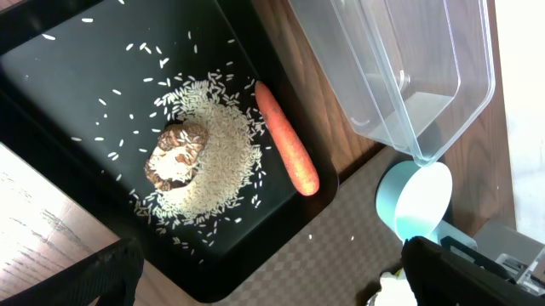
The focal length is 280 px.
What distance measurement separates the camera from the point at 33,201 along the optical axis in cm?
21.2

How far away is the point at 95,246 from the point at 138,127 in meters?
0.12

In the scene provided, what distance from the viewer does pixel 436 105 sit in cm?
32.3

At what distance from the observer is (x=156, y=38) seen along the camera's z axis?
0.22m

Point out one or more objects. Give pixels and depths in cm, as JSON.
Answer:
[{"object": "carrot", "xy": [287, 148], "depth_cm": 28.2}]

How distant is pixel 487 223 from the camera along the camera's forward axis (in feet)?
1.99

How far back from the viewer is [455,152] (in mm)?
474

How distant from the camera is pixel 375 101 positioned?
0.26 metres

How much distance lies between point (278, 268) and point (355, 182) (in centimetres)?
15.0

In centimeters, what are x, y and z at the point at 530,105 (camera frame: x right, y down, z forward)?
(44.9, -8.4, 48.0)

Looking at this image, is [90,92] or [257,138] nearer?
[90,92]

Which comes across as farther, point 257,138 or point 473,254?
point 473,254

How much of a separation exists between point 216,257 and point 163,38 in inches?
8.79

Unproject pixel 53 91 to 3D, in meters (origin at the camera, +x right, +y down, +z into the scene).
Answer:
(-0.160, -0.045, 0.198)

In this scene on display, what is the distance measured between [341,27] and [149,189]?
21.7cm

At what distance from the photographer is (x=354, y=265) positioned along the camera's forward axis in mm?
422

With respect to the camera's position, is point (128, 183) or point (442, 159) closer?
point (128, 183)

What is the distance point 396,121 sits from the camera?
0.828 ft
